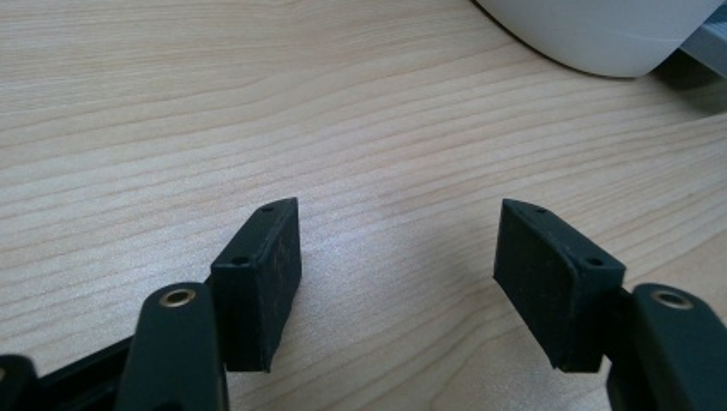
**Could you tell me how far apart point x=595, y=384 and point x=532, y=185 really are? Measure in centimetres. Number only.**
7

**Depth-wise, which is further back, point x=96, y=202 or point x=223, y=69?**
point x=223, y=69

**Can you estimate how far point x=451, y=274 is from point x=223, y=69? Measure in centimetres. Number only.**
12

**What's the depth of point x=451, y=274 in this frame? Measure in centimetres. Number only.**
11

